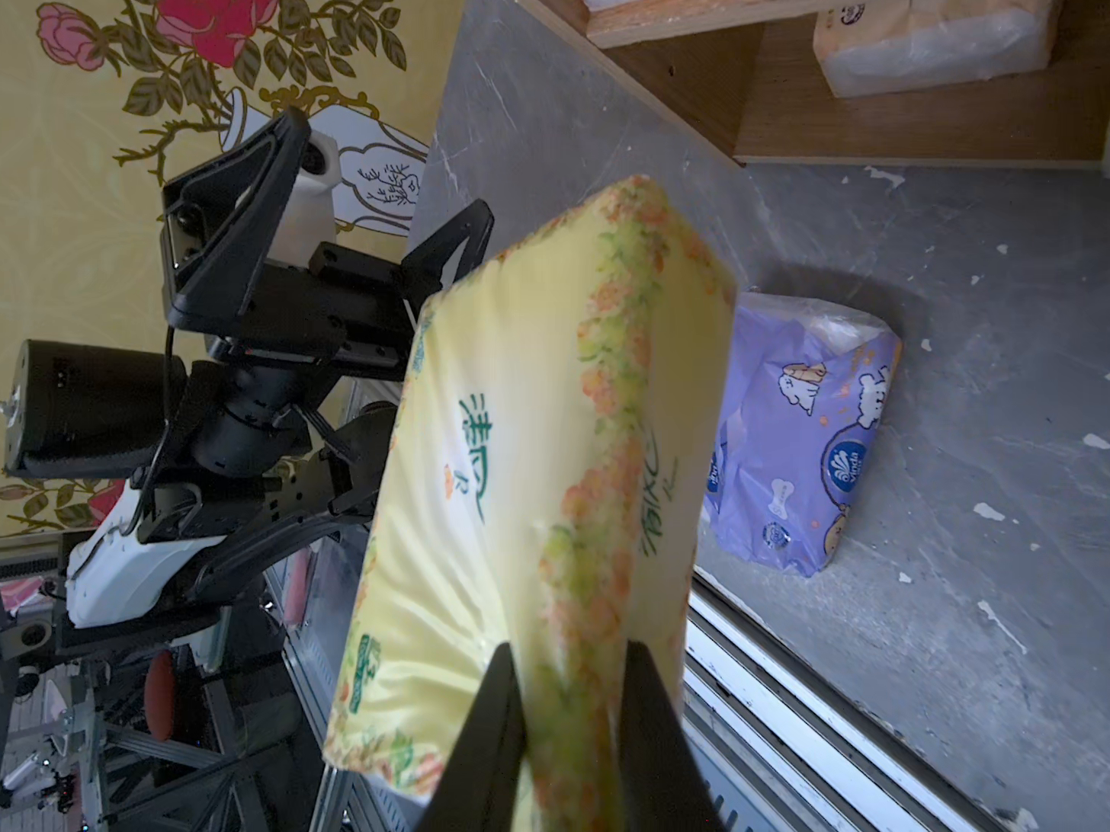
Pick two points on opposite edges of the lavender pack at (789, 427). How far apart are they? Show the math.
Physical size ≈ 14.4 cm
Edge pixels: (750, 560), (826, 302)
Size in pixels = √((826 − 750)² + (560 − 302)²) = 269 px
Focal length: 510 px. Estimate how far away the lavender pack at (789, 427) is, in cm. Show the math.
Depth = focal length × physical size / size in pixels = 510 × 14.4 / 269 = 27.3 cm
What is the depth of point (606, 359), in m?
0.097
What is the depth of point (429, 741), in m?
0.095
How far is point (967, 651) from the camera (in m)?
0.270
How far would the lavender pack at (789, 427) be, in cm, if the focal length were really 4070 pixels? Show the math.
Depth = focal length × physical size / size in pixels = 4070 × 14.4 / 269 = 217.9 cm
